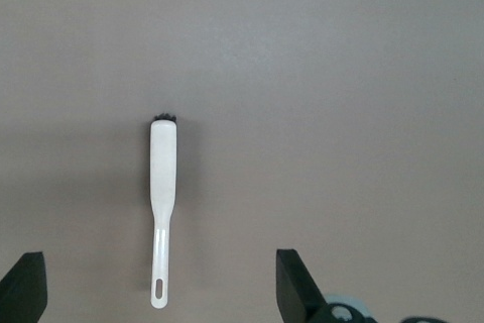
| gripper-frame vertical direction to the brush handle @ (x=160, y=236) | Down. |
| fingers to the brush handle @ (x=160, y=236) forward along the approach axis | 0.40 m. |
